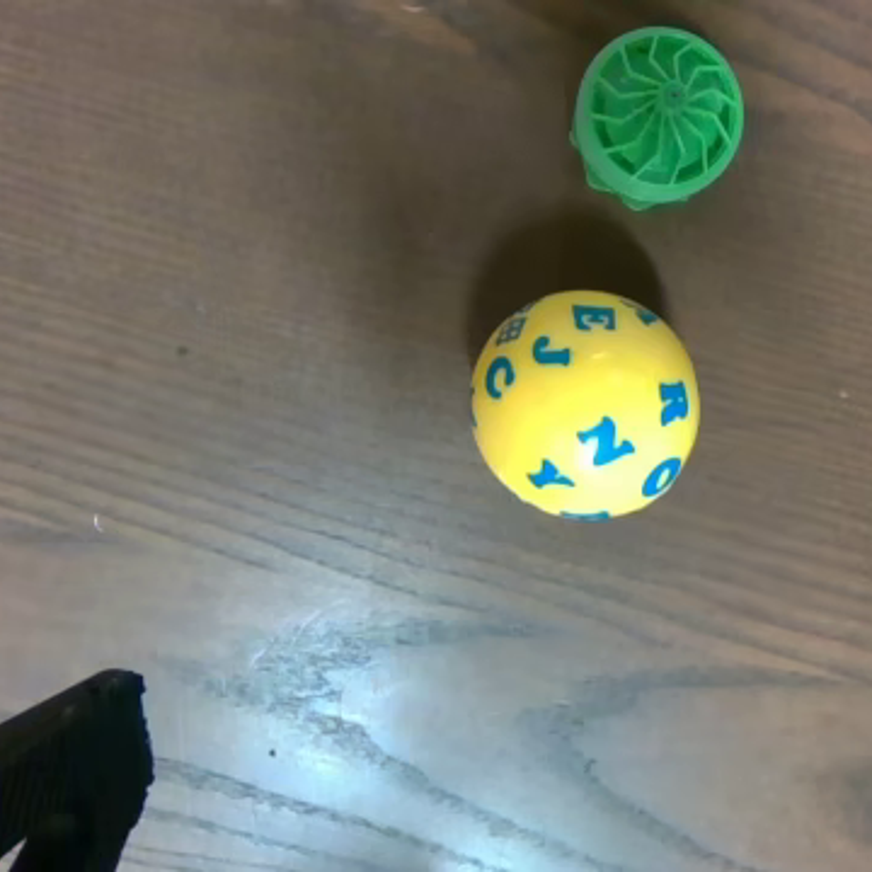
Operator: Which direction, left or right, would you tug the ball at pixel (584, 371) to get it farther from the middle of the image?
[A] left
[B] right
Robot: B
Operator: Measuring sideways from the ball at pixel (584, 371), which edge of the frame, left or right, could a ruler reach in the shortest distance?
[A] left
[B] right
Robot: B
